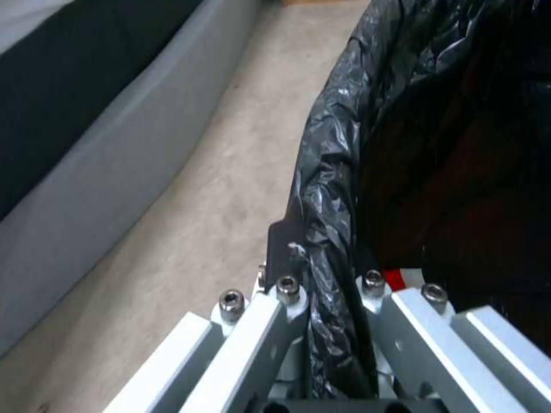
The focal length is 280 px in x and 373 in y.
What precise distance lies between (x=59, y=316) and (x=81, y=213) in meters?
0.14

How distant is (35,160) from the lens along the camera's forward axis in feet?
1.26

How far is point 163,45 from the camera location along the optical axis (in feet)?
1.87

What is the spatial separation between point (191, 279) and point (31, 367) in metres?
0.26

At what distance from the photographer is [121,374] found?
0.39 metres

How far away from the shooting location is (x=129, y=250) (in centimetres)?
50.4

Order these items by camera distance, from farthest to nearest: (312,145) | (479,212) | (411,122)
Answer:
(479,212) > (411,122) > (312,145)

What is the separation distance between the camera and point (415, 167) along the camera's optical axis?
195 mm

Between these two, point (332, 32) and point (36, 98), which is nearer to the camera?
point (36, 98)

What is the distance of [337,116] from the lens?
0.12m

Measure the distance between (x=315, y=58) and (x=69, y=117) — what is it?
574mm

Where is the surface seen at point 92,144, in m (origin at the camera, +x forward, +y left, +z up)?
(0.443, 0.296, 0.079)

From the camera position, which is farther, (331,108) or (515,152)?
(515,152)

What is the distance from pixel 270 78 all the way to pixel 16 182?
0.55 m

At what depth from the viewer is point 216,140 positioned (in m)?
0.63

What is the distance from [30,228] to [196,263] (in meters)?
0.24

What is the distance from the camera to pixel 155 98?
1.706ft

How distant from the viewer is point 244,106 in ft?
2.25

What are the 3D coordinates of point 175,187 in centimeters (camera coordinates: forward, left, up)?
(57.5, 20.8, 3.6)

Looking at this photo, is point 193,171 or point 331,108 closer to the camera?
point 331,108

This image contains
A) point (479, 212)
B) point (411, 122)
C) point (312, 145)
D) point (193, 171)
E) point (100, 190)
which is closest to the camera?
point (312, 145)

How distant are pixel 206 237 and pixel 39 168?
251 millimetres

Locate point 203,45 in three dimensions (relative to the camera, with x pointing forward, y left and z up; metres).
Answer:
(0.640, 0.168, 0.287)
